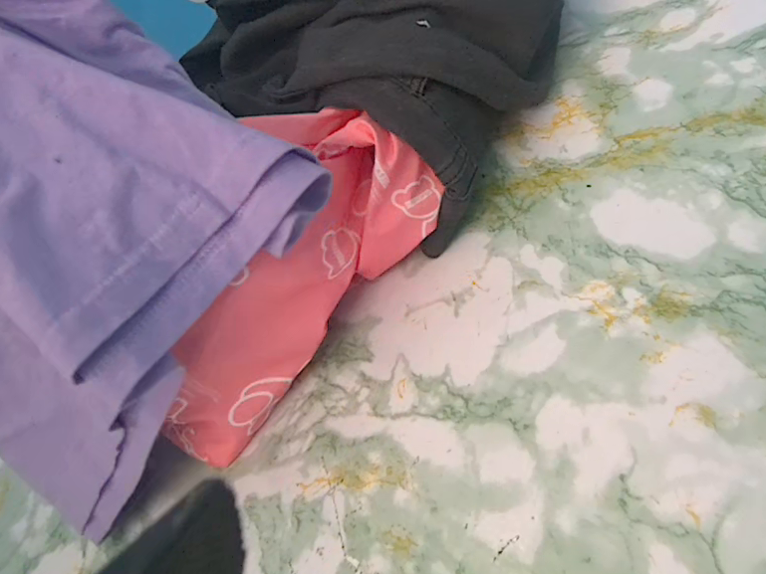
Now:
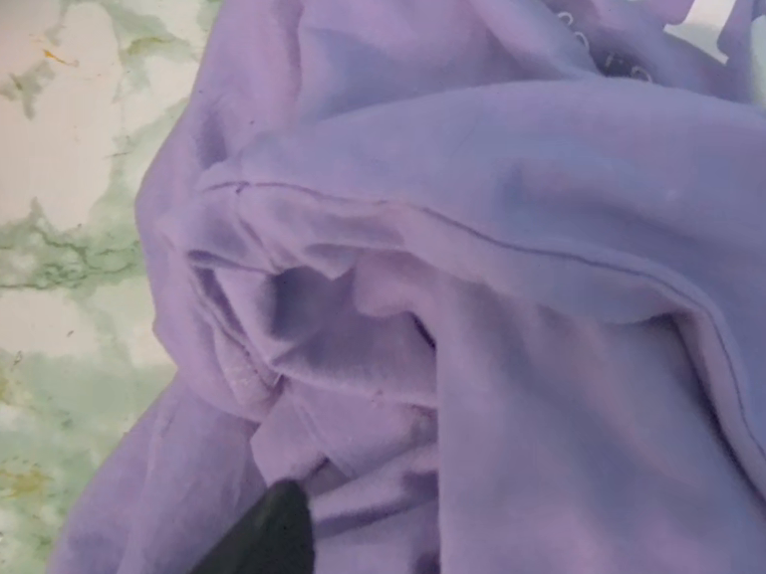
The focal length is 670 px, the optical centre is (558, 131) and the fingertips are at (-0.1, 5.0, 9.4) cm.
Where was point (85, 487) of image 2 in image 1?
[433, 556]
